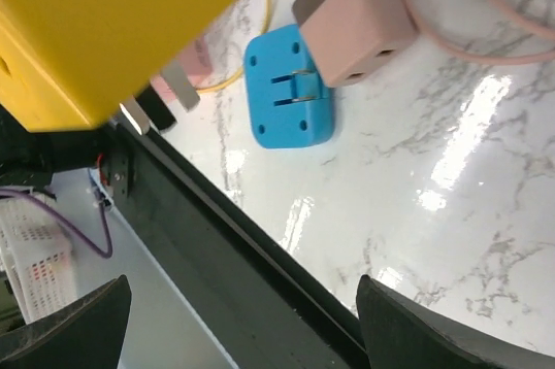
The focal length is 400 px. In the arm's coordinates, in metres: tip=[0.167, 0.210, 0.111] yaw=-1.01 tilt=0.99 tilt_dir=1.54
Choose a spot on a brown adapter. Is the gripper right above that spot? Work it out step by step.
Brown adapter: pixel (356, 25)
Where the gripper would land: (398, 224)
Offset right in the image ≈ -0.015 m
Offset up in the image ≈ 0.092 m
Image right, in the arm's axes = (cos(yaw), sin(yaw)) = (cos(-1.01), sin(-1.01)) = (0.532, -0.847)
Image up, in the arm's axes = (-sin(yaw), cos(yaw)) = (0.847, 0.532)
Move = offset right × image right + offset up × image up = -0.015 × (0.532, -0.847) + 0.092 × (0.847, 0.532) = (0.070, 0.062) m
New position = tip + move = (0.167, 0.210) + (0.070, 0.062) = (0.237, 0.272) m
Distance to move = √(0.070² + 0.062²) = 0.094 m
Lined up (within 0.02 m)? 0.094 ≥ 0.02, so no
